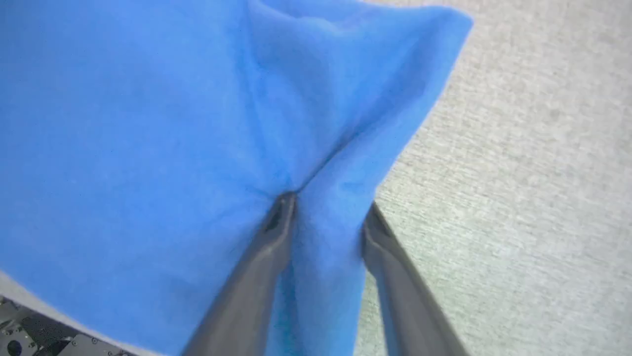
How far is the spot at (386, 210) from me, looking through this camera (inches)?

approximately 4 in

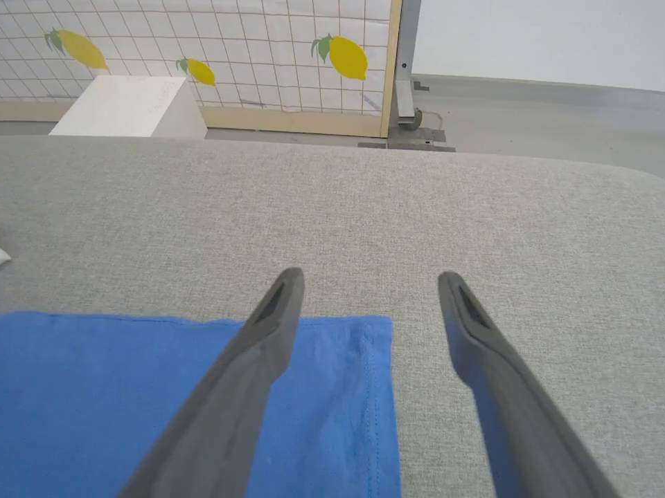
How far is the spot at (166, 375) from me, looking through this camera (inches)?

approximately 9 in

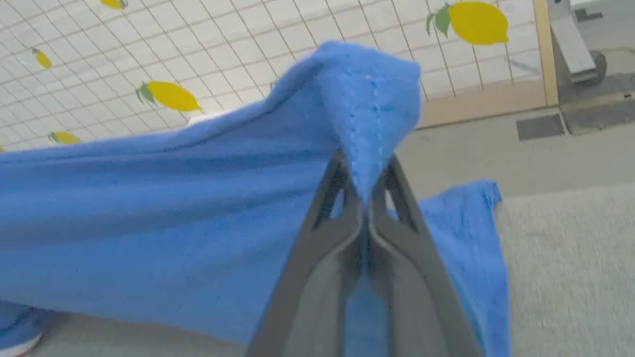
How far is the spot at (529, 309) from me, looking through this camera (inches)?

approximately 9 in

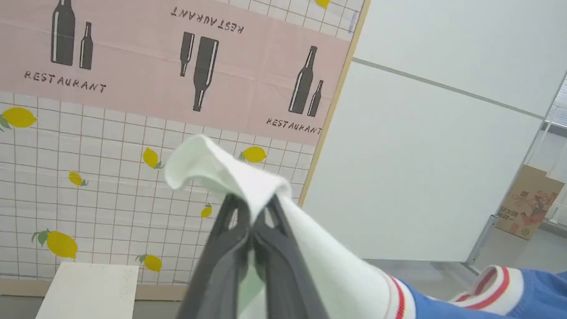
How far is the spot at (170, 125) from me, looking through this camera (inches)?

approximately 30 in

